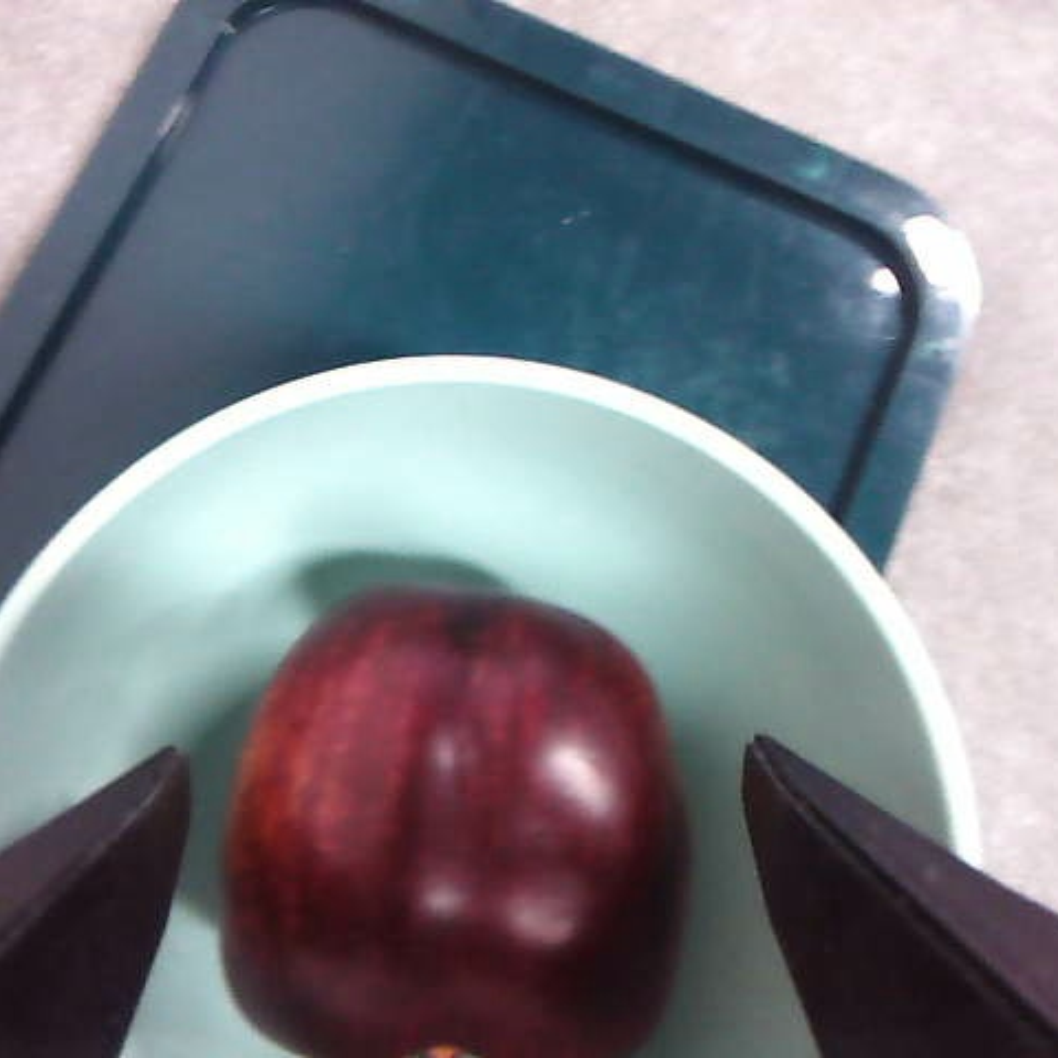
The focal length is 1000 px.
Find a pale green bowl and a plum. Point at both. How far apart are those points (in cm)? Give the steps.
Pale green bowl: pixel (739, 549), depth ≈ 14.2 cm
Plum: pixel (457, 827), depth ≈ 12.1 cm
Offset across the image ≈ 5.2 cm
Depth offset = 14.2 - 12.1 = 2.1 cm
Total distance = √(offset across the image² + depth offset²) = √(5.2² + 2.1²) = 5.6 cm
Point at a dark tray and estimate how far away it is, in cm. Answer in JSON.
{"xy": [474, 219], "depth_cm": 19.6}
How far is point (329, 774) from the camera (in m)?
0.123
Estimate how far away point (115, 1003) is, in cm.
10.3
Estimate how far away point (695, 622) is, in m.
0.155
